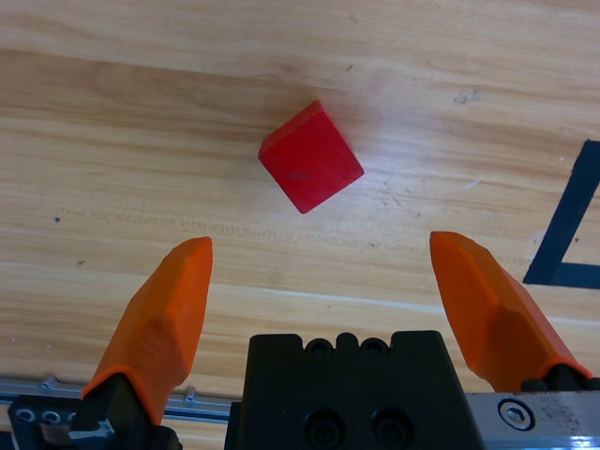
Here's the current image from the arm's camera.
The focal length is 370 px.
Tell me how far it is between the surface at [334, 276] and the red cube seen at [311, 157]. Approx. 0.106 m
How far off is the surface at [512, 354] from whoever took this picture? Approx. 0.095 m
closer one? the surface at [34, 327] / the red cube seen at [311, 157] The red cube seen at [311, 157]
